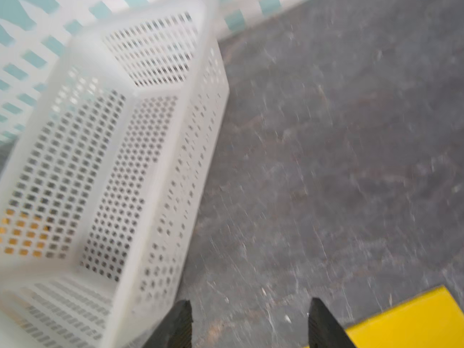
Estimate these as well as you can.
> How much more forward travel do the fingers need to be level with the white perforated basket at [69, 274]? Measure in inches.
7.2
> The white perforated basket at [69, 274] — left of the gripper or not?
Yes
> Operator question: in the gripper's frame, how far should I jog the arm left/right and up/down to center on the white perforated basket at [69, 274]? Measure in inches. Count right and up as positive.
(-9.6, -6.7)
